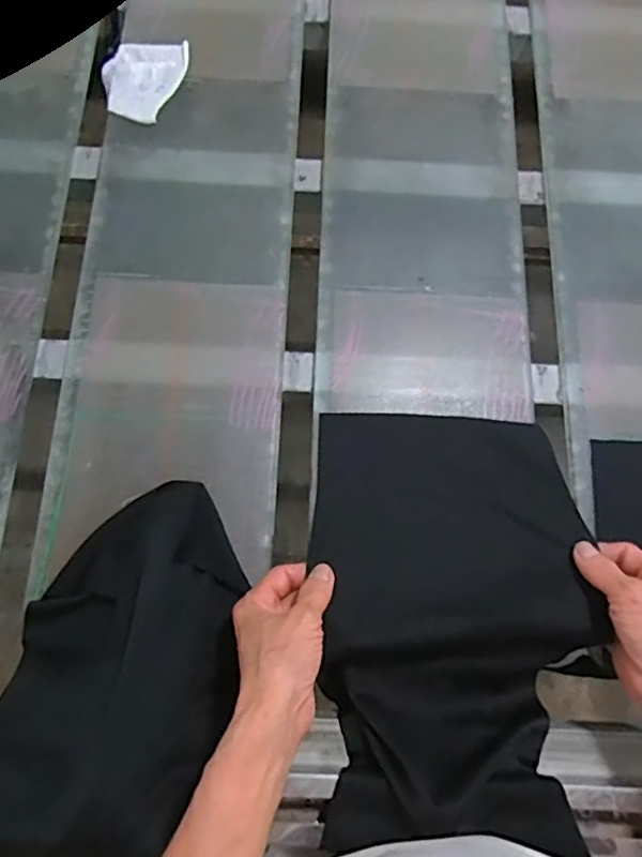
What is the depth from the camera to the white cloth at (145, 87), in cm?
61.5
